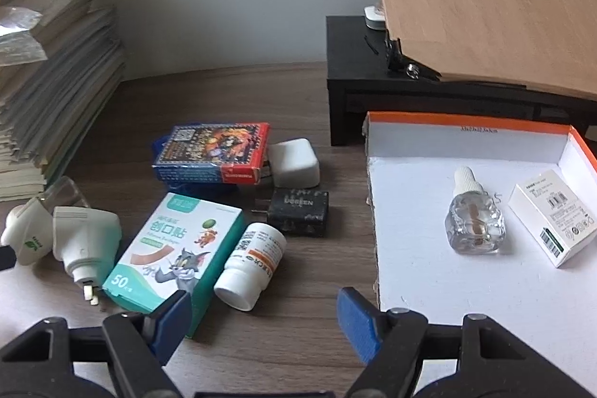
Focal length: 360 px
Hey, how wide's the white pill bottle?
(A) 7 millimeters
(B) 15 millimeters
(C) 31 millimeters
C
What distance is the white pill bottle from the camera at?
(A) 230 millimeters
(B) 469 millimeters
A
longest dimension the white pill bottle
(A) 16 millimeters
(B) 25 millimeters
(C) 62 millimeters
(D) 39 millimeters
C
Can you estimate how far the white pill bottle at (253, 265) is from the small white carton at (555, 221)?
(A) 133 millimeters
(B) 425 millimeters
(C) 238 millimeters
C
